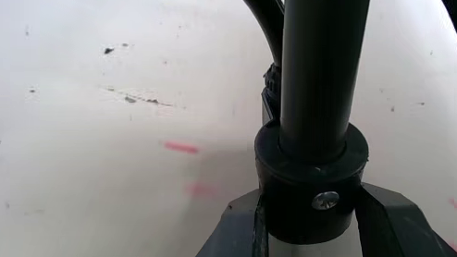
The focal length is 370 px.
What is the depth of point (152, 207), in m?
0.111
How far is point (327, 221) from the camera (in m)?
0.091
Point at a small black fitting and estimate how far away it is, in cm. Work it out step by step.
Position in the image: (308, 198)
Edges: (260, 180), (359, 185)
Size in pixels = √((359 - 260)² + (185 - 180)²) = 99 px
Physical size ≈ 2.4 cm
Distance from the camera = focal length · physical size / size in pixels = 370 · 2.4 / 99 = 9.0 cm
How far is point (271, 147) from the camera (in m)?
0.087
